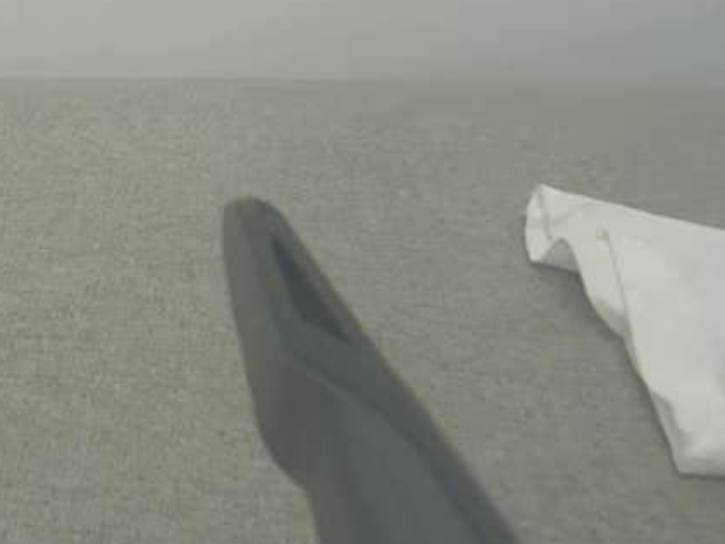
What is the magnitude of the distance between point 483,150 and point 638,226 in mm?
75

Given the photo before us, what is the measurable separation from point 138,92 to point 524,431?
0.825 feet

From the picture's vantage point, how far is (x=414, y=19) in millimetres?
607

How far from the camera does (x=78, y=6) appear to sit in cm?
56.5

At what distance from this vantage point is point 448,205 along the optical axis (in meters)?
0.339

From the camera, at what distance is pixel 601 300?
0.284m

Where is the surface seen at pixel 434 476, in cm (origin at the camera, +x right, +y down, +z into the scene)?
(0.5, 1.6, 7.5)

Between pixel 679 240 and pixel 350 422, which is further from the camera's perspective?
pixel 679 240

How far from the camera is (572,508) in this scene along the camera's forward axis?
0.237m

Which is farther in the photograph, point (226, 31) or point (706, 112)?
point (226, 31)

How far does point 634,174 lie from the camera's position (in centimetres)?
37.3

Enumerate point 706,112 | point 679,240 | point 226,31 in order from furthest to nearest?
point 226,31, point 706,112, point 679,240

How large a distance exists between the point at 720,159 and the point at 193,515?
0.279 meters

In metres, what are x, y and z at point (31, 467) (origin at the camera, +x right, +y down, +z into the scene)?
(-0.085, 0.053, 0.215)

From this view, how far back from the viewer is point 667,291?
283 mm

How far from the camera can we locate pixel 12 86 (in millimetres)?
400

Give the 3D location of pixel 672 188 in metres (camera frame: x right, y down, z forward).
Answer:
(0.114, -0.034, 0.366)

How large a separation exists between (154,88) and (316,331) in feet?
1.165

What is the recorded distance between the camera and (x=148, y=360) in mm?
250

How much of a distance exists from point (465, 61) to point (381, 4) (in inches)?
2.94

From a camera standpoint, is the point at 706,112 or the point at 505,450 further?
the point at 706,112

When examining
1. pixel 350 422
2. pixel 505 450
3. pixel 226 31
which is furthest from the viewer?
pixel 226 31
